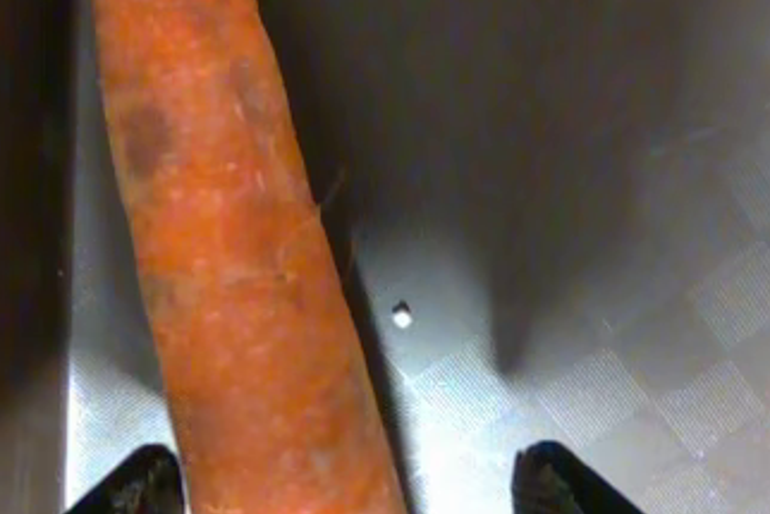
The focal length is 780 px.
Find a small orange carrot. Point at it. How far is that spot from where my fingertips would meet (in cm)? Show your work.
Where the fingertips would meet: at (342, 484), depth ~ 9.5 cm
Small orange carrot: at (237, 257), depth ~ 8.0 cm
Ahead = object depth - fingertip depth = 8.0 - 9.5 = -1.5 cm
Right of the fingertips ~ -1.1 cm
Down from the fingertips ~ -2.9 cm
Total distance = sqrt(ahead**2 + right**2 + down**2) = sqrt((-1.5)**2 + (-1.1)**2 + (-2.9)**2) = 3.4 cm
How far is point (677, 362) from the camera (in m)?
0.109
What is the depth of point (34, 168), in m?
0.096
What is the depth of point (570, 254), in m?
0.104
